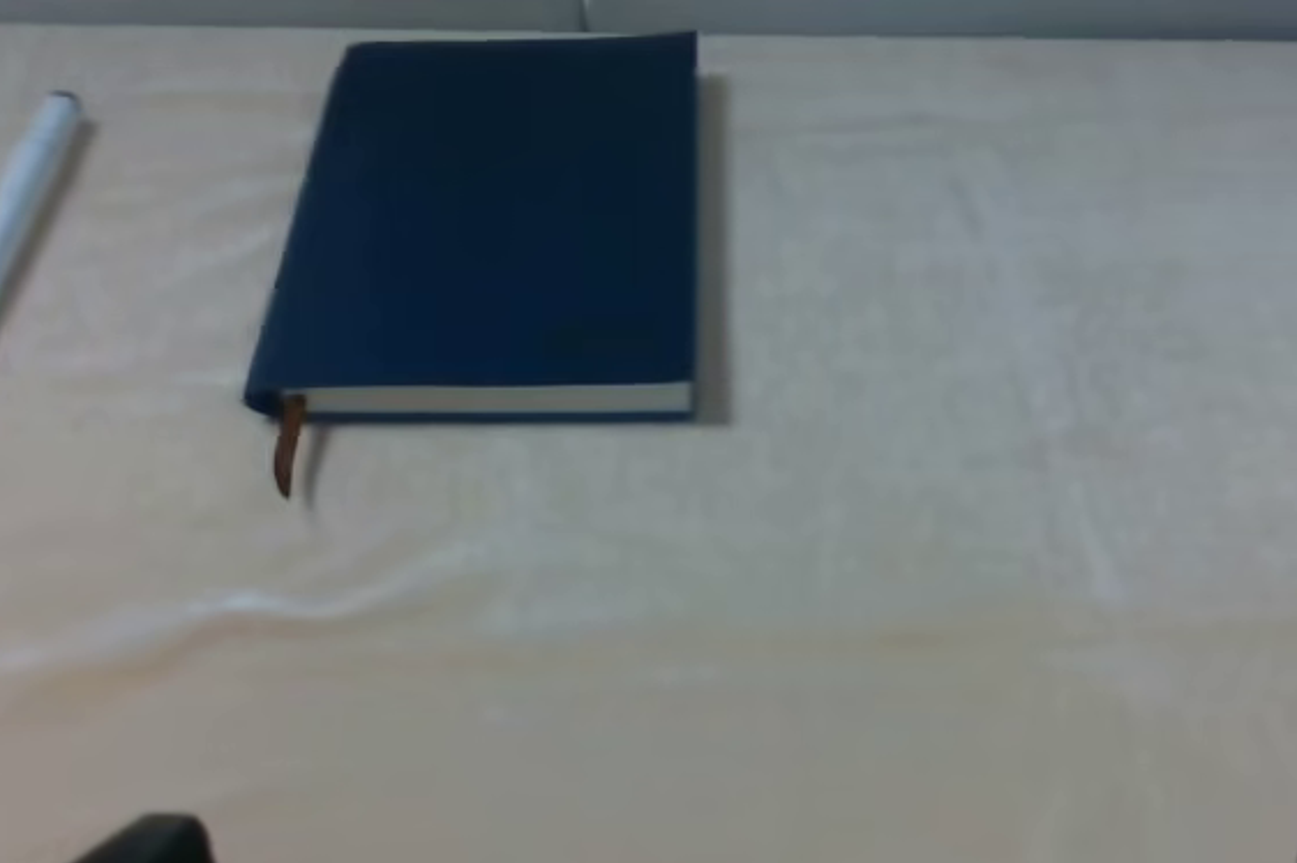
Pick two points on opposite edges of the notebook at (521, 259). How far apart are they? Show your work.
Actual span ≈ 15.6 cm
Edge pixels: (279, 265), (696, 255)
Apparent span = √((696 − 279)² + (265 − 255)²) = 417 px
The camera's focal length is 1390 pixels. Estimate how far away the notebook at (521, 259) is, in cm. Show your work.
Distance from the camera = focal length × actual span / apparent span = 1390 × 15.6 / 417 = 52.0 cm
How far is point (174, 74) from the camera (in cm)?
62.7
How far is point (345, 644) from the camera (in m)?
0.438
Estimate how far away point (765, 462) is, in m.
0.483
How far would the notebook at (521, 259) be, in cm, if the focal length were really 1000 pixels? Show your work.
Distance from the camera = focal length × actual span / apparent span = 1000 × 15.6 / 417 = 37.4 cm
